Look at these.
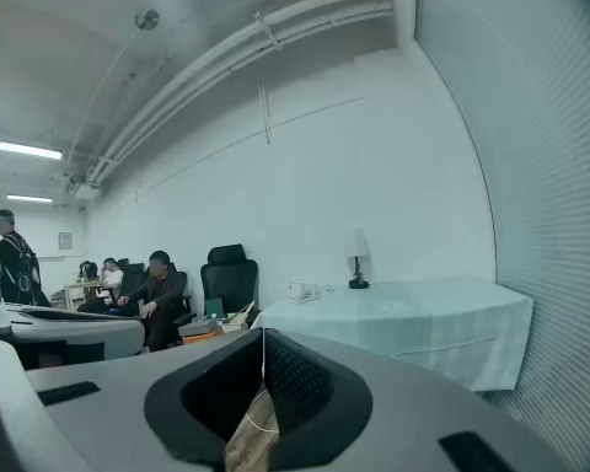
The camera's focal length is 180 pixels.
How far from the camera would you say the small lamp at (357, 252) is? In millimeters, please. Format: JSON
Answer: {"result_mm": 1143}
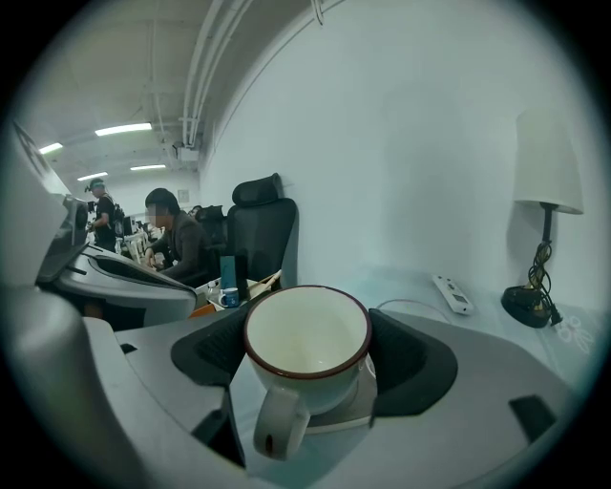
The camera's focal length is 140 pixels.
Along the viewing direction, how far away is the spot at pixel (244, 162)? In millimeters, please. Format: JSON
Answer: {"result_mm": 1057}
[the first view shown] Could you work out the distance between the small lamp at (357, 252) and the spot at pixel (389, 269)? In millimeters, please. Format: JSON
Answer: {"result_mm": 282}
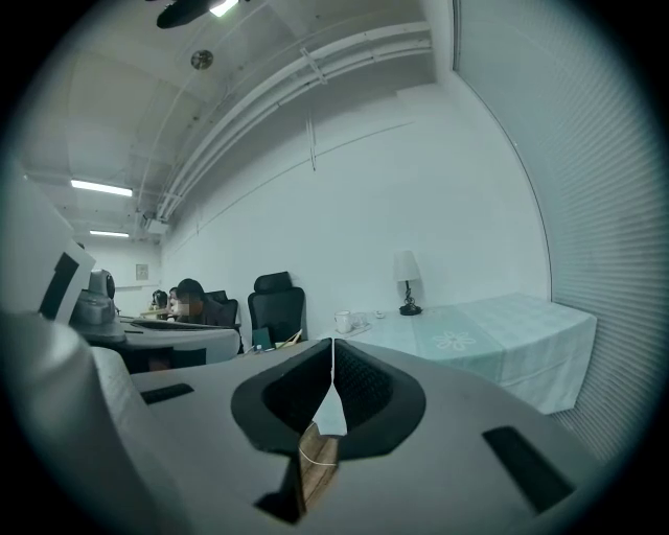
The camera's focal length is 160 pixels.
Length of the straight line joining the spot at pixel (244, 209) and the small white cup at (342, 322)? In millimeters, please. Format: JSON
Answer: {"result_mm": 1706}
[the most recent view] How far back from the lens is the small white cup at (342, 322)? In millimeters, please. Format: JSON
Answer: {"result_mm": 715}
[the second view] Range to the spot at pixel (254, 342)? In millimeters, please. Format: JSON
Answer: {"result_mm": 63}
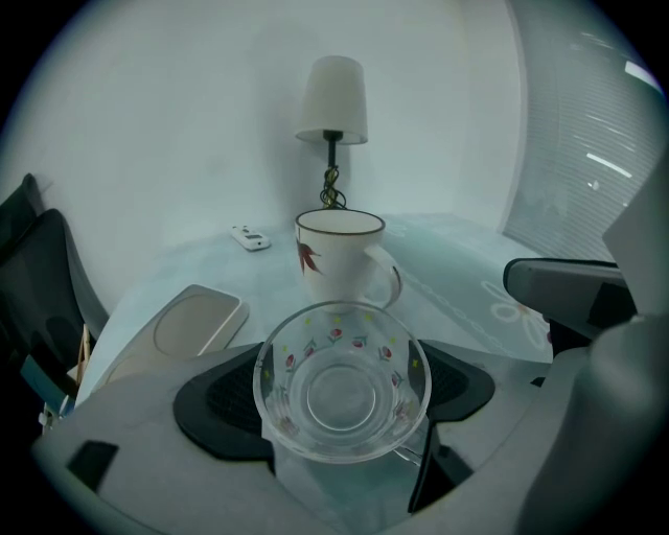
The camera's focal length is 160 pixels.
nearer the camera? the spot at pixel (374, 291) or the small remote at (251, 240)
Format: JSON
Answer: {"result": "spot at pixel (374, 291)"}
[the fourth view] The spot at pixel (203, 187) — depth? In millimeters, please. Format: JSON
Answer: {"result_mm": 274}
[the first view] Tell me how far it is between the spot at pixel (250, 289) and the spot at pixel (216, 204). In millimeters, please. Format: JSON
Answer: {"result_mm": 886}
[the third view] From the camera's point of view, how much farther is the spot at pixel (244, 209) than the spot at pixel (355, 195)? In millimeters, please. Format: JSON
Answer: {"result_mm": 521}
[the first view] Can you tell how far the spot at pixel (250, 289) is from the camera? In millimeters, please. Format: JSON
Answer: {"result_mm": 1449}
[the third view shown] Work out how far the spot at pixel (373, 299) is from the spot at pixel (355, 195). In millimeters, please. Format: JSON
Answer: {"result_mm": 765}
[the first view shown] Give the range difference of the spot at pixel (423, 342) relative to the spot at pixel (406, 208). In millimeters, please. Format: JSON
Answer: {"result_mm": -570}
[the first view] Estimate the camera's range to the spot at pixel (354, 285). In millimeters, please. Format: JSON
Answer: {"result_mm": 1161}
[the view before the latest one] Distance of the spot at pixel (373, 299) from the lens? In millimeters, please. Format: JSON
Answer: {"result_mm": 1062}
